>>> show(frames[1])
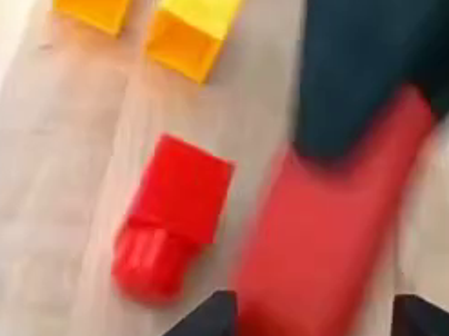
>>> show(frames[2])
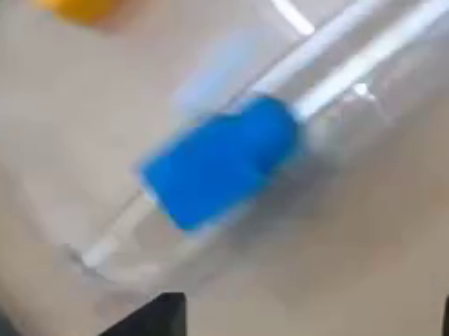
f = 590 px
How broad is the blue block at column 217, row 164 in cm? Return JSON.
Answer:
{"estimate_cm": 3.4}
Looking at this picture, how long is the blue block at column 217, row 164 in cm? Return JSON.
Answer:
{"estimate_cm": 6.2}
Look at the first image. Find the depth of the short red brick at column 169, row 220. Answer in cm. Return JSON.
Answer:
{"estimate_cm": 20.7}
